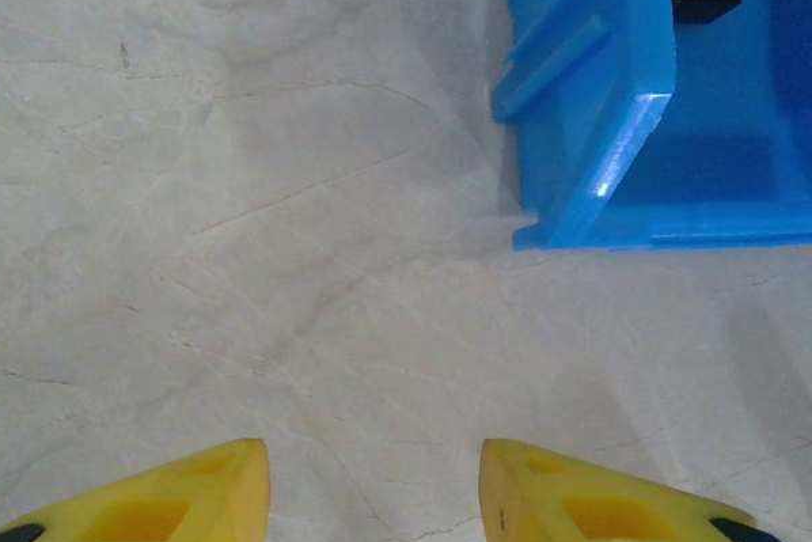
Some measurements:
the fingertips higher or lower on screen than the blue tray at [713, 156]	lower
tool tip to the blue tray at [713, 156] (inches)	9.4
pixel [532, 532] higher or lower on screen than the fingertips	lower
